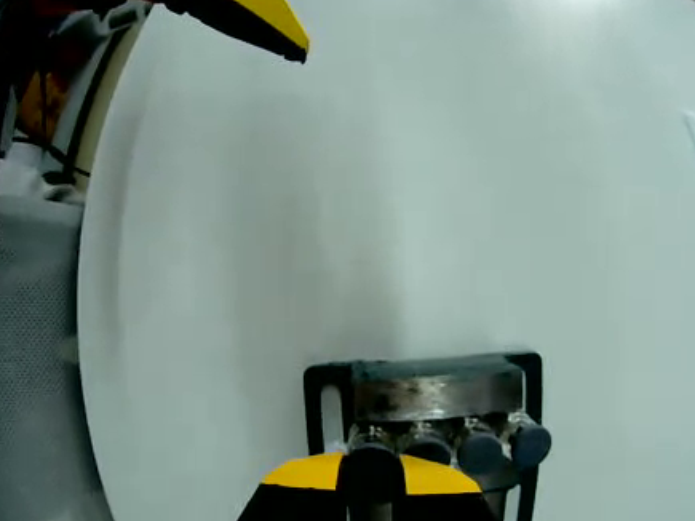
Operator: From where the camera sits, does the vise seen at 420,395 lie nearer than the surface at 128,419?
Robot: yes
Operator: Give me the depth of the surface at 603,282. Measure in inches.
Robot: 6.9 in
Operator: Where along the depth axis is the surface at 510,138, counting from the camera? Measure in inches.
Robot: 7.8 in
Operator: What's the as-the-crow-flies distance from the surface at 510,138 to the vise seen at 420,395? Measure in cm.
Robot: 17.4 cm
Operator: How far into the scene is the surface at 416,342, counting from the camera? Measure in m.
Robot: 0.179 m
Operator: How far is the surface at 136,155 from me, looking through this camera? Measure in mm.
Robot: 223 mm
